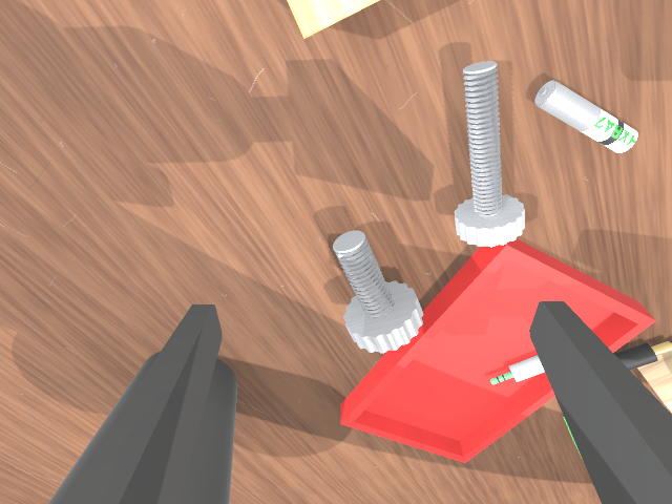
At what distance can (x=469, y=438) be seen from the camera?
0.294 metres

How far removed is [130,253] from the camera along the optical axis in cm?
20.9

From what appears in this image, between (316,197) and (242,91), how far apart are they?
0.055m

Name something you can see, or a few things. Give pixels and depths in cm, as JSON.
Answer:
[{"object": "battery", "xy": [585, 117], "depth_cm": 16.0}, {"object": "tray", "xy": [481, 351], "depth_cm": 24.7}, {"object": "bolt", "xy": [379, 308], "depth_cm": 19.6}, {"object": "plug", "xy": [522, 371], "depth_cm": 24.5}]

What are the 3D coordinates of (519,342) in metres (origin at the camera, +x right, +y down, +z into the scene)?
(0.108, 0.053, 0.243)

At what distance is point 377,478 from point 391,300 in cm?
21.3

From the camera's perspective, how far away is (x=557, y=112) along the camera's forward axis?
6.33 inches

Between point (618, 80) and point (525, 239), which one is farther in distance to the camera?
point (525, 239)

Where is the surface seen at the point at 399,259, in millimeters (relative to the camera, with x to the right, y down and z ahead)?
(33, 4, 212)

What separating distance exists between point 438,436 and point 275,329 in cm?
14.9

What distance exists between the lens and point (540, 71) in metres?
0.161

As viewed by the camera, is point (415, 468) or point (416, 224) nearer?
point (416, 224)

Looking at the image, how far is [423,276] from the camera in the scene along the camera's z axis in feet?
0.716

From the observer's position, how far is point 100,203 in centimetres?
19.3

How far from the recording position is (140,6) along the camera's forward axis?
148mm

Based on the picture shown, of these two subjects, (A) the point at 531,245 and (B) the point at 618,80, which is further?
(A) the point at 531,245

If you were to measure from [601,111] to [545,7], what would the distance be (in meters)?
0.045

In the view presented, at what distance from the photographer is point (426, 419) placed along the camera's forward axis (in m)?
0.286
